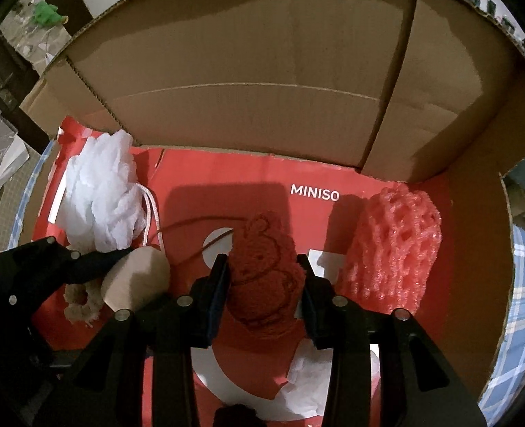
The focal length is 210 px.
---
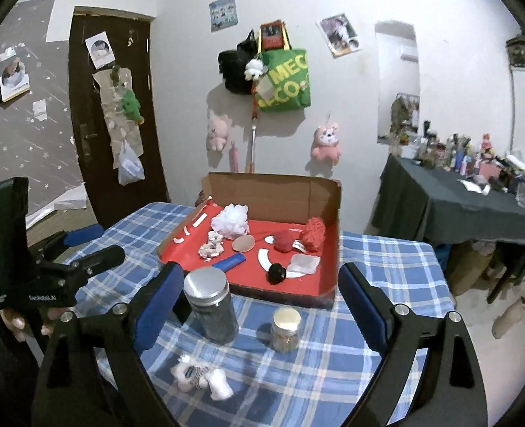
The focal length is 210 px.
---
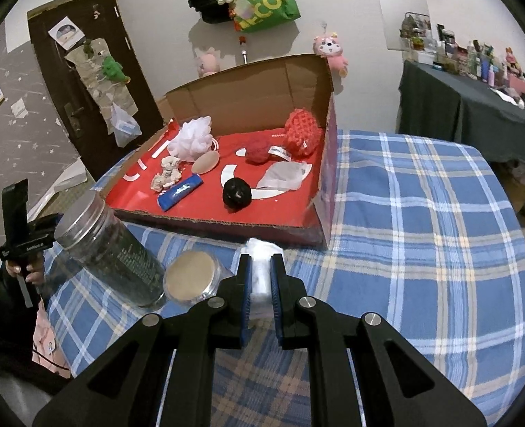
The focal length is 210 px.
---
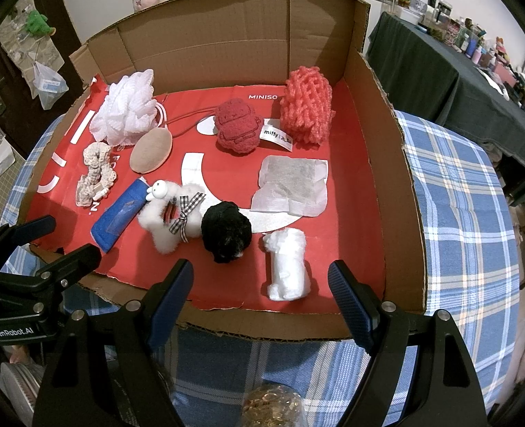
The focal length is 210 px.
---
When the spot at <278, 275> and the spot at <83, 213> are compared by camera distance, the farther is the spot at <83, 213>.
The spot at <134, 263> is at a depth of 15 centimeters.
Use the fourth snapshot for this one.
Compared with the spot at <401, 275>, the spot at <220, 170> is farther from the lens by 9 centimeters.
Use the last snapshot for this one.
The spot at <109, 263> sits 15 centimeters from the camera.
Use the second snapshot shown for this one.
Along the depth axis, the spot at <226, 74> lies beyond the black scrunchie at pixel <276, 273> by 67 centimeters.
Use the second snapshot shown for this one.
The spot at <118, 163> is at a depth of 125 centimeters.
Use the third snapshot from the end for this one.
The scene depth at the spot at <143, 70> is 126 centimeters.
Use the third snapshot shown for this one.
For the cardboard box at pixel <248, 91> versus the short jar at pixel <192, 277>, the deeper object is the cardboard box.
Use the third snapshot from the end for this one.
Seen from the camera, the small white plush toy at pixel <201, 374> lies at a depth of 23 centimeters.
